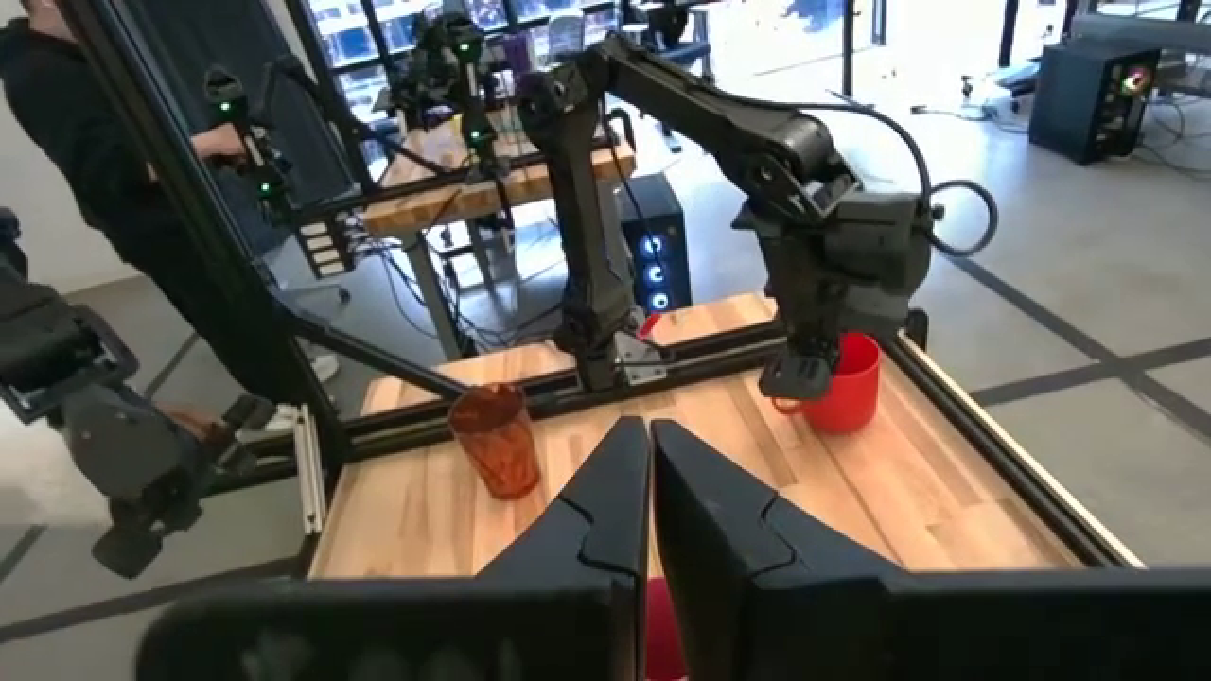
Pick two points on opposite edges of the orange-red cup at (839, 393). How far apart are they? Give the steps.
Physical size ≈ 11.0 cm
Edge pixels: (808, 423), (881, 354)
Size in pixels = √((881 - 808)² + (423 - 354)²) = 100 px
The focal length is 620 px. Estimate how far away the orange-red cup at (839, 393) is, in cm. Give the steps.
Depth = focal length × physical size / size in pixels = 620 × 11.0 / 100 = 68.2 cm
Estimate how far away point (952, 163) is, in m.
3.403
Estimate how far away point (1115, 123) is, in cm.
301.0
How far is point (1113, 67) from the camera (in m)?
2.858
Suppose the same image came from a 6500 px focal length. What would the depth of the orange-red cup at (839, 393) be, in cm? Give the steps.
Depth = focal length × physical size / size in pixels = 6500 × 11.0 / 100 = 715.0 cm
